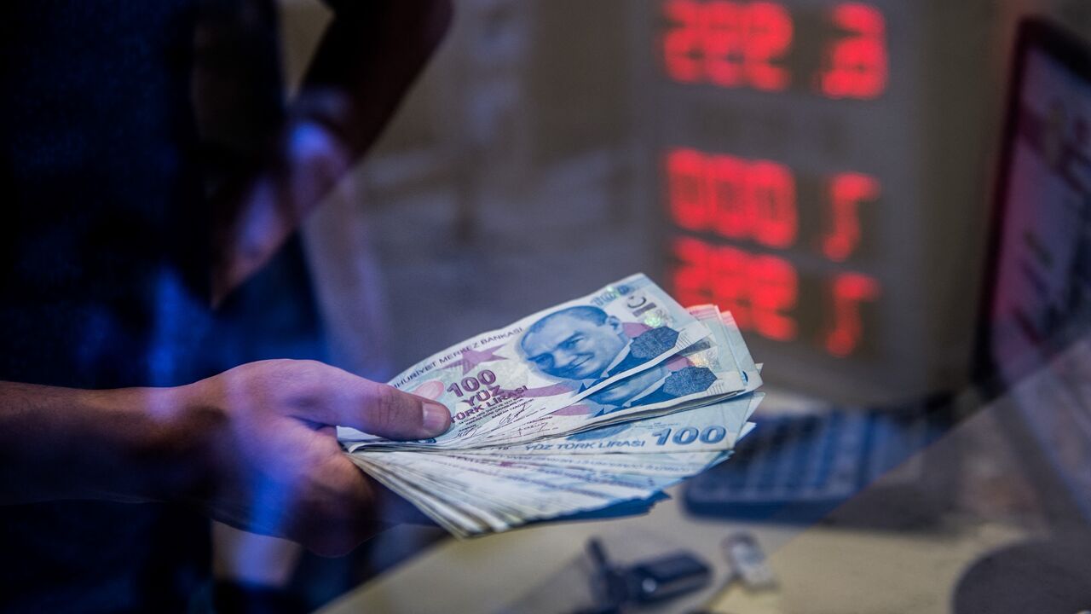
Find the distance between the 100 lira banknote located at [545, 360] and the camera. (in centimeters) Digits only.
54.3
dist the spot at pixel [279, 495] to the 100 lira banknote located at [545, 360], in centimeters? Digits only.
10.9
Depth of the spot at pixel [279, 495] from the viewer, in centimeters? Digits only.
49.7
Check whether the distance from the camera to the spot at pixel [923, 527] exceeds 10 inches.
yes
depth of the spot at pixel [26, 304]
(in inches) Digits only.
23.7
